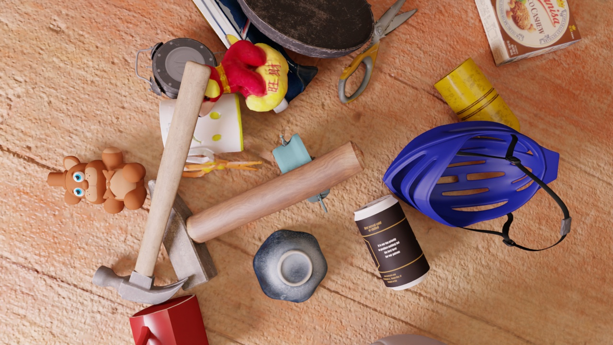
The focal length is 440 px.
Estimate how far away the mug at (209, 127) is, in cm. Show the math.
Opposite edges: (159, 124), (242, 124)
Real span parallel to the image plane: about 11.6 cm
Span in pixels = 242 - 159 = 83 px
Distance = focal length * real span / span in pixels = 440 * 11.6 / 83 = 61.5 cm
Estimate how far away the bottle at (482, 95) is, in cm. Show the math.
Opposite edges: (464, 60), (519, 131)
Real span parallel to the image plane: about 14.3 cm
Span in pixels = sqrt((519 - 464)^2 + (131 - 60)^2) = 90 px
Distance = focal length * real span / span in pixels = 440 * 14.3 / 90 = 69.9 cm
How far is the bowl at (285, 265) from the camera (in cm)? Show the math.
Opposite edges: (253, 265), (327, 265)
Real span parallel to the image plane: about 10.7 cm
Span in pixels = 327 - 253 = 74 px
Distance = focal length * real span / span in pixels = 440 * 10.7 / 74 = 63.6 cm
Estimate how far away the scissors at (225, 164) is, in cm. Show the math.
Opposite edges: (183, 170), (262, 162)
Real span parallel to the image plane: about 11.3 cm
Span in pixels = sqrt((262 - 183)^2 + (170 - 162)^2) = 79 px
Distance = focal length * real span / span in pixels = 440 * 11.3 / 79 = 62.9 cm
